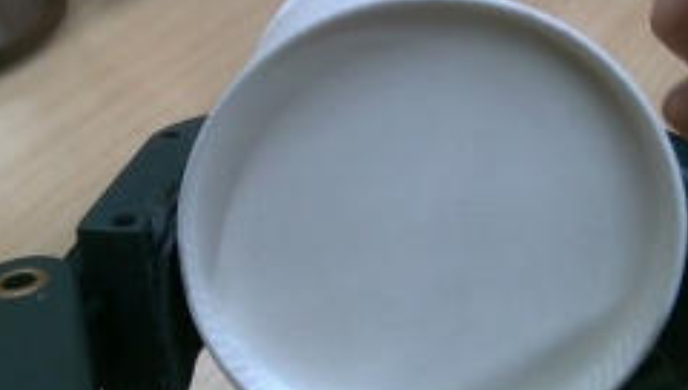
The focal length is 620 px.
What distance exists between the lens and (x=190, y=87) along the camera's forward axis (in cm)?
25.2

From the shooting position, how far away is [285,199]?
0.079 meters

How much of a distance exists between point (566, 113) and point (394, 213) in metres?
0.025

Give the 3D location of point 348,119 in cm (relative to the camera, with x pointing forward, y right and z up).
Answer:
(7.8, 0.1, 1.0)

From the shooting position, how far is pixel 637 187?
7.7 centimetres

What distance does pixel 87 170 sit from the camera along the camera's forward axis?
0.220 m

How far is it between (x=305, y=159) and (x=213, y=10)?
0.230 m

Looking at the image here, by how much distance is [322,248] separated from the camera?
80 millimetres

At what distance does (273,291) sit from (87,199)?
15.4 centimetres

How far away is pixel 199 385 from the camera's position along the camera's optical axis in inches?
7.13

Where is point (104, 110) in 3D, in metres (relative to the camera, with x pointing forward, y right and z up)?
(0.238, -0.092, 0.033)

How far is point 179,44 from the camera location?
26.8 cm

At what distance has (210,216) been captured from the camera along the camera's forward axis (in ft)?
0.260

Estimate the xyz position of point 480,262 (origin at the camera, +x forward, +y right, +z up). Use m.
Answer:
(0.080, 0.017, -0.008)

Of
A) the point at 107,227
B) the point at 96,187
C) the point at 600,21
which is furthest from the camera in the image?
the point at 600,21

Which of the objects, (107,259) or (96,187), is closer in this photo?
(107,259)

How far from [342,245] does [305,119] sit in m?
0.017

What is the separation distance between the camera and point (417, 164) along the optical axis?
3.07 inches

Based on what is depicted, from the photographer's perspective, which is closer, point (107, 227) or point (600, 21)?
point (107, 227)

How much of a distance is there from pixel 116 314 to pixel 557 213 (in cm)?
5.6

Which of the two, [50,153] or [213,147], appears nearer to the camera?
[213,147]

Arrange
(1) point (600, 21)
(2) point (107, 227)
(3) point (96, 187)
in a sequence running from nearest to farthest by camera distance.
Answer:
(2) point (107, 227) → (3) point (96, 187) → (1) point (600, 21)

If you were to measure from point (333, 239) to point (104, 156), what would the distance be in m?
0.170
